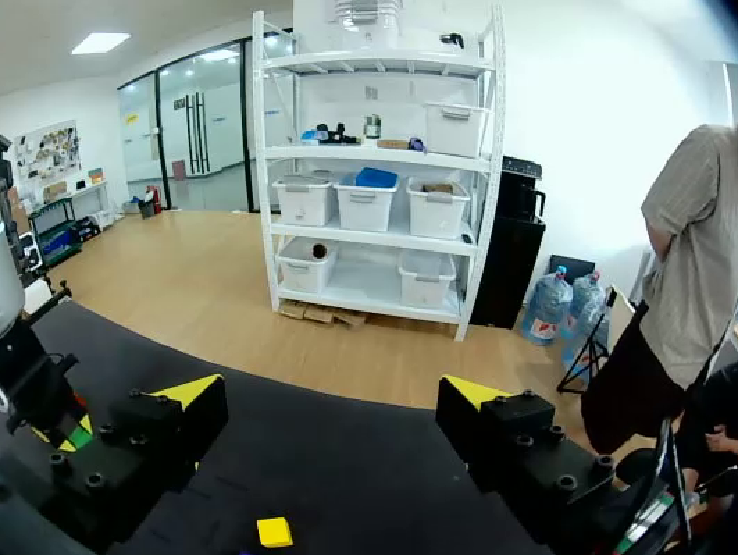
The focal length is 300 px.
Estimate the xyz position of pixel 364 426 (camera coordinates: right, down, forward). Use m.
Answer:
(-0.002, 0.203, 0.366)

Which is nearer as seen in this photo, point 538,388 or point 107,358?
point 107,358

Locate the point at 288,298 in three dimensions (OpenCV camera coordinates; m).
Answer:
(-0.479, 0.125, 1.708)

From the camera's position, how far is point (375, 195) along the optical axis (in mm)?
1319

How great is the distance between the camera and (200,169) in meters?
3.247

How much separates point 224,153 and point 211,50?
4.599 ft

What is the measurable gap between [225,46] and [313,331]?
3.313m

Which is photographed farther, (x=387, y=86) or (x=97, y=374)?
(x=387, y=86)

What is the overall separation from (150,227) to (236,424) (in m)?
3.812

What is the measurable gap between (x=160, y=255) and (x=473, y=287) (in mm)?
2730

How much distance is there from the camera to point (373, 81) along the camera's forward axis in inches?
57.11

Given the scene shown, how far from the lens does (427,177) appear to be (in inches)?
64.54

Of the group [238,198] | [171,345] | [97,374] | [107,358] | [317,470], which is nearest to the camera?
[317,470]

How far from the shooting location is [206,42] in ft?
7.137

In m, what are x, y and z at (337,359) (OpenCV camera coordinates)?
(-0.158, 0.417, 1.449)

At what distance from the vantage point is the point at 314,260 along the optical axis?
149.1cm

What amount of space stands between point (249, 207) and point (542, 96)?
332.3 cm

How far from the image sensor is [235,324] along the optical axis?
162.5 centimetres

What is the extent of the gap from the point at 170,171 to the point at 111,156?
1.244m

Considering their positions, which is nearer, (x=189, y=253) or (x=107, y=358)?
(x=107, y=358)

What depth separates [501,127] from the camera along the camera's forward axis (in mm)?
1052

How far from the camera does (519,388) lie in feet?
4.197

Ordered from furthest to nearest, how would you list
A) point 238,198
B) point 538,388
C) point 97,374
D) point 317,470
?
point 238,198, point 538,388, point 97,374, point 317,470
